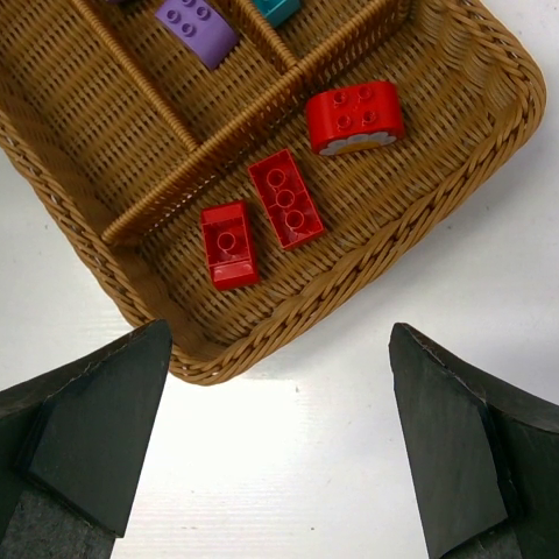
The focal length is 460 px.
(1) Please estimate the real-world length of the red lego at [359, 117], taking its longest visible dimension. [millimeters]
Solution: 60 mm
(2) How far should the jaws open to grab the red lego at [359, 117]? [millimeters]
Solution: 42 mm
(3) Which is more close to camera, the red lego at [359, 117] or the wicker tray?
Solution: the red lego
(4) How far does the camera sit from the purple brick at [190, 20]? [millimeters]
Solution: 329 mm
